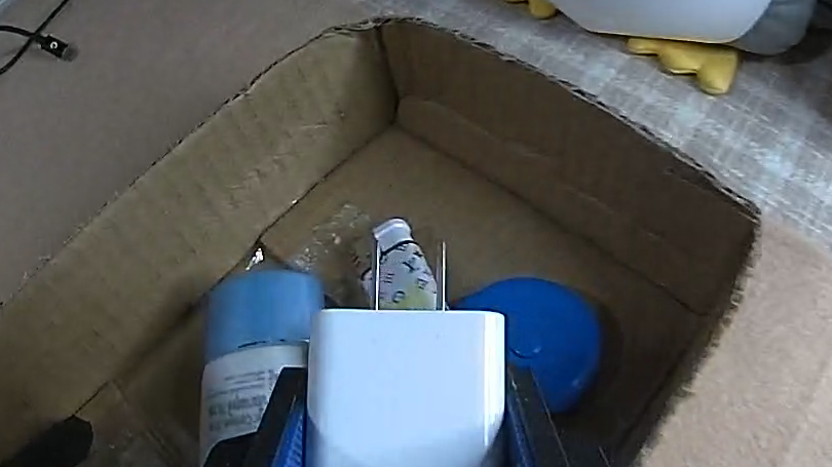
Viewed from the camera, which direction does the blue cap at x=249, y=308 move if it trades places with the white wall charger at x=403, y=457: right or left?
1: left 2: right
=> 2
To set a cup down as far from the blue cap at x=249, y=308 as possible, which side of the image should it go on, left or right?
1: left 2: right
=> 2
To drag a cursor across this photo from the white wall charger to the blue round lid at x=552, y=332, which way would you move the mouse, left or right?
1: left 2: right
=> 2
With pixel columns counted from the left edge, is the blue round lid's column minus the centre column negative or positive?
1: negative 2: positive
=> 2
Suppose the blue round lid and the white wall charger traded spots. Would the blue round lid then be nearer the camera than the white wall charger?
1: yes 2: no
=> 1
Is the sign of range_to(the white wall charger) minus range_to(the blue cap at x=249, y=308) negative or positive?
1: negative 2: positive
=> 1
